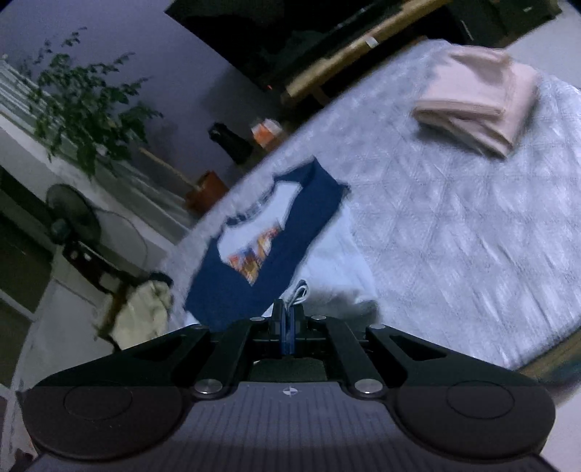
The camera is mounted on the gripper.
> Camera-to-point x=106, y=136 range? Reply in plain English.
From the look of it, point x=106, y=136 is 103.1 centimetres from the camera.
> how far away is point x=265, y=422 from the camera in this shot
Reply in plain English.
Point x=265, y=422 is at a depth of 4.4 centimetres.
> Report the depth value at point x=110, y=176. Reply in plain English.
The estimated depth of point x=110, y=176 from the camera is 125.3 centimetres.
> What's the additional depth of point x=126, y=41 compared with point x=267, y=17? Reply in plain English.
The front-to-back separation from point x=267, y=17 back to point x=126, y=41 is 13.7 centimetres.
